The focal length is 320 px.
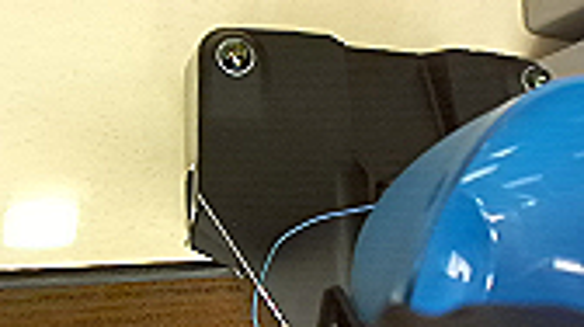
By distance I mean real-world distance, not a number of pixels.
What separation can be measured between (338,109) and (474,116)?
250mm

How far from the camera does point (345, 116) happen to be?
47.8 cm

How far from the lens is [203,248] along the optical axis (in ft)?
1.379

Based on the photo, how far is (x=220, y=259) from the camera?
0.415m

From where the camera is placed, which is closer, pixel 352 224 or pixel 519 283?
pixel 519 283

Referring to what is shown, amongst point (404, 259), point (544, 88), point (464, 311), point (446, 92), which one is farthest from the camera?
point (446, 92)

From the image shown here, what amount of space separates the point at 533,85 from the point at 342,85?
36.9 centimetres

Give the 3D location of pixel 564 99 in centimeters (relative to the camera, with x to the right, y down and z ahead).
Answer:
(11.5, -2.7, 13.2)

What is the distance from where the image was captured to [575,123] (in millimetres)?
144

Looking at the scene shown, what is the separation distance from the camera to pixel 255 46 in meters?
0.473

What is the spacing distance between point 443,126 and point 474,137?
0.488 meters

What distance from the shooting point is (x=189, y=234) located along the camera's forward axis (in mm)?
426

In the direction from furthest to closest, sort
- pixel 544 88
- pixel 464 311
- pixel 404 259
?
pixel 544 88 → pixel 404 259 → pixel 464 311

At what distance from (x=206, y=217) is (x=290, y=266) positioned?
0.125 meters

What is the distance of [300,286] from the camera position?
0.405 m

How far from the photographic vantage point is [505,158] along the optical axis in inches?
6.04

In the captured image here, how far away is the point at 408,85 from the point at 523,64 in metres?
0.222

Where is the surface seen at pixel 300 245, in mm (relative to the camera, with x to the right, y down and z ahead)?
(12, 108, 417)

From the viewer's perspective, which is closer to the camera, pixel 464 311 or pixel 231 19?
pixel 464 311

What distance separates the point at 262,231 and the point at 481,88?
46.0 centimetres

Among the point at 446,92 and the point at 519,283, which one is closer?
the point at 519,283

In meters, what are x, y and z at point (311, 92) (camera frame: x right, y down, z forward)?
(0.029, -0.108, 0.477)

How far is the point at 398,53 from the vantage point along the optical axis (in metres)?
0.588
